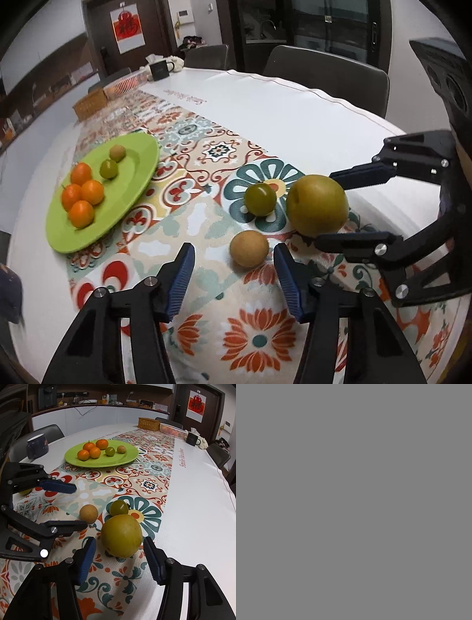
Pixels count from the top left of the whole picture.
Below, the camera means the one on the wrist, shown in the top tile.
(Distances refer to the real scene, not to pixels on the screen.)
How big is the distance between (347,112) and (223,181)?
30.7 centimetres

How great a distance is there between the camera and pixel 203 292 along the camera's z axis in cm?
12.0

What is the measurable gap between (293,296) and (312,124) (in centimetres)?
26.7

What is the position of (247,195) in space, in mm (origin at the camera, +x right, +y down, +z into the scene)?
(9, 3, 150)

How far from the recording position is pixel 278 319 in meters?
0.101

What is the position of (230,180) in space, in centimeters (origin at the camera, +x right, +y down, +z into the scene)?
(-0.5, -1.3, 19.3)

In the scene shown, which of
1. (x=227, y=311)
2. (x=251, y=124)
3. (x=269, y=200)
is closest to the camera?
(x=227, y=311)

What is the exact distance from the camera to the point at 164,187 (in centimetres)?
19.6

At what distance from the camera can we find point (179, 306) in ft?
0.243

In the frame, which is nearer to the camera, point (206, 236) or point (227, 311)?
point (227, 311)

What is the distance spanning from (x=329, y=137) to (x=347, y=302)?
0.236 metres

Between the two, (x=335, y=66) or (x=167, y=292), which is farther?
(x=335, y=66)

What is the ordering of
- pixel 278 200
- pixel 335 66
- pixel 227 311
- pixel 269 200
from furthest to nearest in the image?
1. pixel 335 66
2. pixel 278 200
3. pixel 269 200
4. pixel 227 311

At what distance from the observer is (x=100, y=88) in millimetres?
586

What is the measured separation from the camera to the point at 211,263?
0.135 metres

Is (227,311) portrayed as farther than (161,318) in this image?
Yes

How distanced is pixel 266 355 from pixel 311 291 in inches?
2.68

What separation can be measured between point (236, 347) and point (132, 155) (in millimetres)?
267

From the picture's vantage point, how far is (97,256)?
0.142 meters

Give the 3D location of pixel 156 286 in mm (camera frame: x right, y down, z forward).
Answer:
(-36, 42, 68)

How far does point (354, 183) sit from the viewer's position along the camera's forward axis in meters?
0.126

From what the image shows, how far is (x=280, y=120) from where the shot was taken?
0.275 meters

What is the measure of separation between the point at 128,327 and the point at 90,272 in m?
0.077
